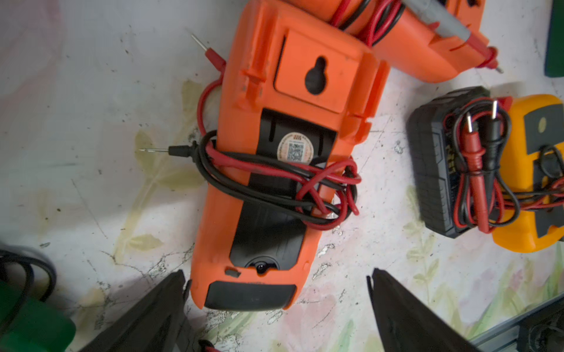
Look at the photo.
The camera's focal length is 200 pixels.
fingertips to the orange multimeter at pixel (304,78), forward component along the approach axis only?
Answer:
Around 0.04 m to go.
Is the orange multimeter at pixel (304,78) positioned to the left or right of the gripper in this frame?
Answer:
The orange multimeter at pixel (304,78)? right.
